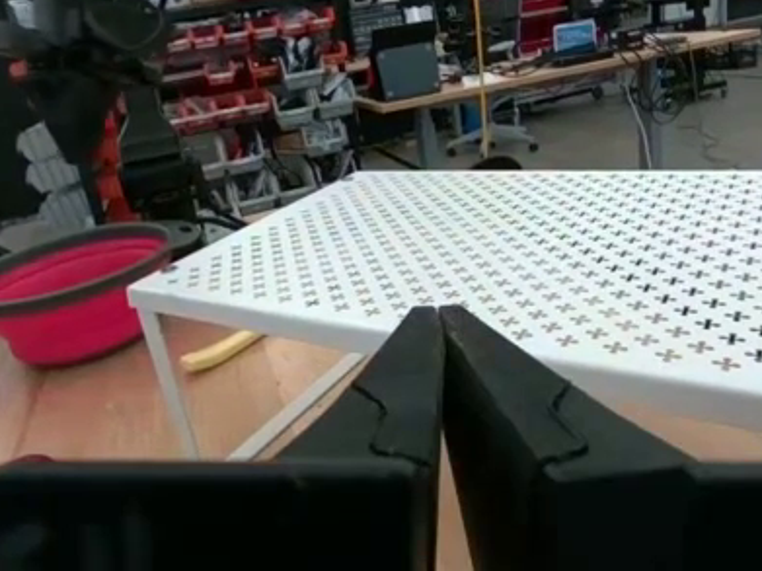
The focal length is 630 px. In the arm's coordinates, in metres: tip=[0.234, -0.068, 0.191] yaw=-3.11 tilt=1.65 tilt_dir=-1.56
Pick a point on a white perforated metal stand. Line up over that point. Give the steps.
White perforated metal stand: pixel (679, 281)
Spot straight below the gripper: below the image
Gap right in the image: about 0.100 m
Gap up in the image: about 0.127 m
Image right, in the arm's axes = (cos(yaw), sin(yaw)) = (cos(-3.11), sin(-3.11)) = (-1.000, -0.032)
Image up, in the arm's axes = (-sin(yaw), cos(yaw)) = (0.032, -1.000)
Move = gap right * image right + gap up * image up = 0.100 * (-1.000, -0.032) + 0.127 * (0.032, -1.000) = (-0.096, -0.130) m
New position = tip + move = (0.234, -0.068) + (-0.096, -0.130) = (0.138, -0.198) m
Distance to move = sqrt((-0.096)^2 + (-0.130)^2) = 0.162 m
Lined up before moving (within 0.02 m)? 0.162 >= 0.02, so no
